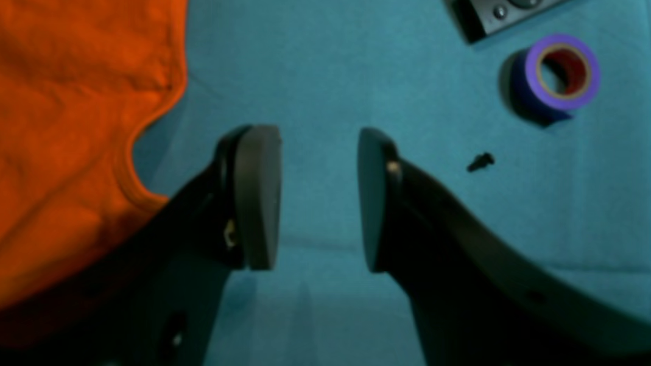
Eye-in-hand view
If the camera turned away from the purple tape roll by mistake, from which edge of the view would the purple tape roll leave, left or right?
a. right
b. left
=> a
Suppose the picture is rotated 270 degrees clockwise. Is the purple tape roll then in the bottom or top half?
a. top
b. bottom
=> a
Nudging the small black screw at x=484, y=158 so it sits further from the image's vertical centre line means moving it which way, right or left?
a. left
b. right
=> b
